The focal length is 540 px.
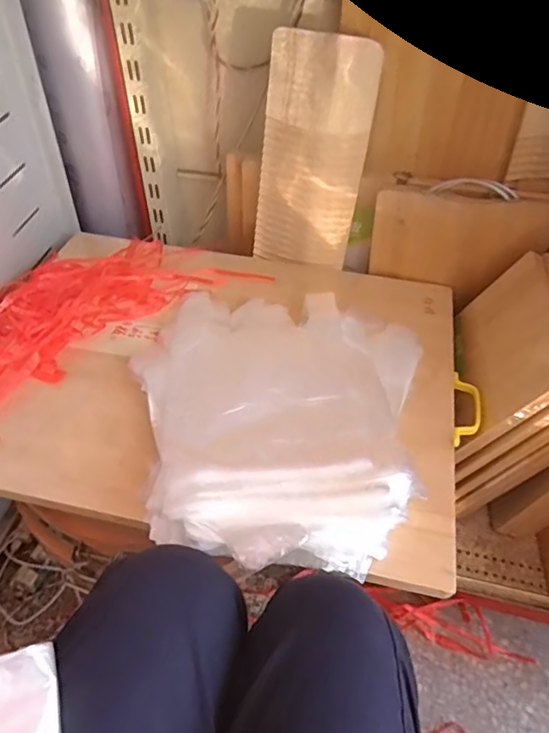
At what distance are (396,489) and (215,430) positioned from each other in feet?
0.71

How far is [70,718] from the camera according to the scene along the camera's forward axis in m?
0.37

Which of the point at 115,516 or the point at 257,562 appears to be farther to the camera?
the point at 115,516

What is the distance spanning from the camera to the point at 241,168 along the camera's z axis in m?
0.89

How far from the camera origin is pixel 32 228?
91.0 centimetres

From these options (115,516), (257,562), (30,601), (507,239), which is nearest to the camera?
(257,562)

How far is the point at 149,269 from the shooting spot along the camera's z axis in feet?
2.88

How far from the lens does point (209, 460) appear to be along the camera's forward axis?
593 mm

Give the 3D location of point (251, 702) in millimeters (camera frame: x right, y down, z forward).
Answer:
(-17, 250, 405)

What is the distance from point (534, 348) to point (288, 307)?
1.104 ft

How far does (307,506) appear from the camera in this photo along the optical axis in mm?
528

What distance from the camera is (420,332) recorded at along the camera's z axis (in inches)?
31.38

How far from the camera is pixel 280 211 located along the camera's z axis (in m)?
0.89

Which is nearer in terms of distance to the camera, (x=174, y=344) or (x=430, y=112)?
(x=174, y=344)

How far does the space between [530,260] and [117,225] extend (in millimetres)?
729

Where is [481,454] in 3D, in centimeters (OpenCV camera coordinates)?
(27.1, 11.5, 71.1)

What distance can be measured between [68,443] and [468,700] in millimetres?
692

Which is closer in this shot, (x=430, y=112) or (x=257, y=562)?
(x=257, y=562)

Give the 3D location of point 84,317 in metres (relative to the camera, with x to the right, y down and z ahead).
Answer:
(-0.273, -0.070, 0.778)

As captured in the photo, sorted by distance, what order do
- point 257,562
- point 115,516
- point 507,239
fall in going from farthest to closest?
1. point 507,239
2. point 115,516
3. point 257,562

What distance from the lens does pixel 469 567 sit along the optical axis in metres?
0.78

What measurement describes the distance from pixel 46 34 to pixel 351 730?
38.23 inches

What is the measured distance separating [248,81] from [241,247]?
0.846 ft
